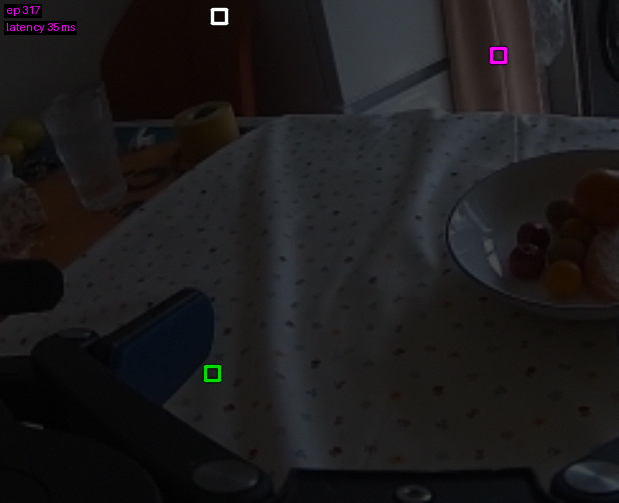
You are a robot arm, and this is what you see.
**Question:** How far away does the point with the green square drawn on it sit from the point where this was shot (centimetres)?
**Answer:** 43.2

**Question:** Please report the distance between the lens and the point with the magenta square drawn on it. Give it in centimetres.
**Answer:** 137.6

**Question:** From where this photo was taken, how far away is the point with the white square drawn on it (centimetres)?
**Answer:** 130.9

